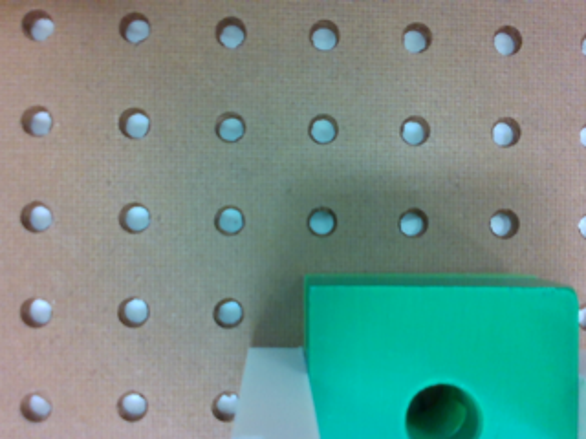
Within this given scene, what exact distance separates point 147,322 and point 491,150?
10.6 centimetres

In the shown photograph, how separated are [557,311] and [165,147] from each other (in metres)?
0.104

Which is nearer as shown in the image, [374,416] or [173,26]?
[374,416]

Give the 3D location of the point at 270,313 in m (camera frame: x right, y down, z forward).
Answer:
(-0.007, 0.026, 0.154)

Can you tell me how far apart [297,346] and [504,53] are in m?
0.100

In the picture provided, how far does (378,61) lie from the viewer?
15.5 centimetres

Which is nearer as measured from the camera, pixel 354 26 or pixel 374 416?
pixel 374 416

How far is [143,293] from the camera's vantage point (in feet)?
0.500

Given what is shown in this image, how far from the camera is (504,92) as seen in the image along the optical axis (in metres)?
0.157

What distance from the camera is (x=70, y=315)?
15.1 centimetres

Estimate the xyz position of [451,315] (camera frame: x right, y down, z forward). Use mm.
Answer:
(34, 21, 121)

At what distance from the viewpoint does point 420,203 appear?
0.156 m

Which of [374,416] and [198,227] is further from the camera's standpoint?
[198,227]

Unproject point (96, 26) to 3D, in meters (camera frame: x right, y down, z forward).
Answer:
(-0.053, -0.051, 0.151)

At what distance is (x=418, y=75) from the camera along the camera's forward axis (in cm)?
15.6

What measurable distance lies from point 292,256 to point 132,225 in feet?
0.145

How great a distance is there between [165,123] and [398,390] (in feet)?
0.297

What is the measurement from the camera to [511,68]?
0.517 ft

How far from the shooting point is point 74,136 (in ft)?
0.496

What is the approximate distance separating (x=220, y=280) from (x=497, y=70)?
96mm

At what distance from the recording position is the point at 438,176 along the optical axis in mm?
157
